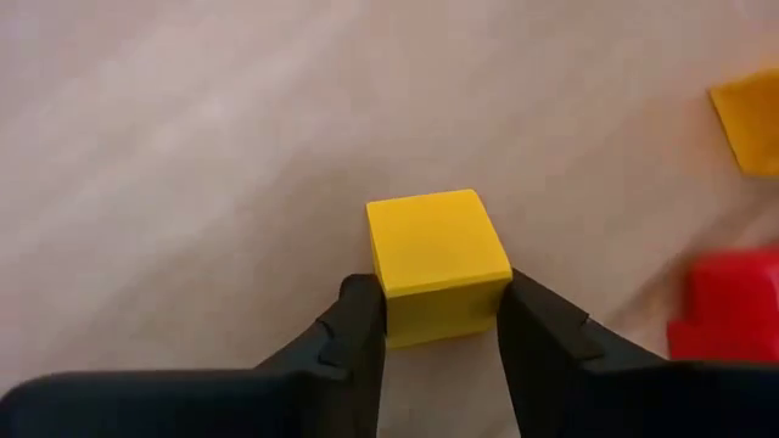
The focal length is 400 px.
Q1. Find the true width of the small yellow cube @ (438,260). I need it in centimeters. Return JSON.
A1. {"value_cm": 2.9}

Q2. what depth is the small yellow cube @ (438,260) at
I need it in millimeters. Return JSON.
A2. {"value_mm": 87}

